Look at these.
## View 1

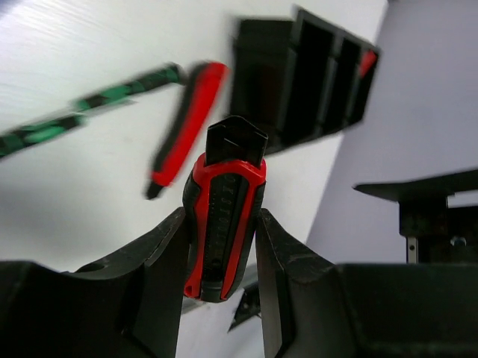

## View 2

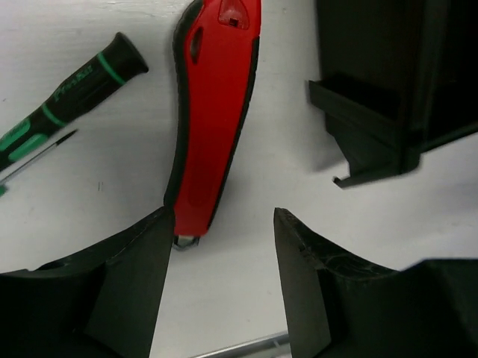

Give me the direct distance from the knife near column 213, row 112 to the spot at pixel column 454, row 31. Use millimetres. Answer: 162 millimeters
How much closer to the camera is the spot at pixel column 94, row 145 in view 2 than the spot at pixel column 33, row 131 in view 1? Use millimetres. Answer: 40 millimeters
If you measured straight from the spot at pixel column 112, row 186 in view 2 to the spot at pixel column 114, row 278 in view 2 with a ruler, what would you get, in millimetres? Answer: 102 millimeters
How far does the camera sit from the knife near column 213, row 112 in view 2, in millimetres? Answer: 144 millimeters
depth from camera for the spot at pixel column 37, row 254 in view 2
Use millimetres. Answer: 179 millimeters
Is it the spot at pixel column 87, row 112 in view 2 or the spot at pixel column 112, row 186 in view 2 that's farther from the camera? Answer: the spot at pixel column 112, row 186 in view 2
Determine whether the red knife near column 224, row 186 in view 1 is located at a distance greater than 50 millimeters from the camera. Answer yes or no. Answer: yes
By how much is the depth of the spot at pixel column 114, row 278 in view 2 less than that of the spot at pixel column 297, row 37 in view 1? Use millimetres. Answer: 211 millimeters
